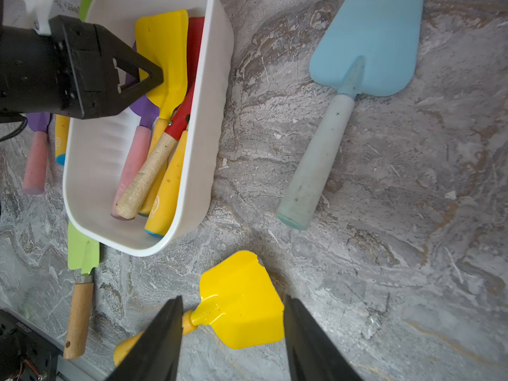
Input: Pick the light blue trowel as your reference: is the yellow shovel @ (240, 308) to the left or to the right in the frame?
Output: Left
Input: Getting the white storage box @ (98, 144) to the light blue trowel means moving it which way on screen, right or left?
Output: Right
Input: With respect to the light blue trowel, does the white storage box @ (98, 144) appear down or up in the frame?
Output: Down
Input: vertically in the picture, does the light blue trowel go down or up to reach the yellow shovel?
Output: Down
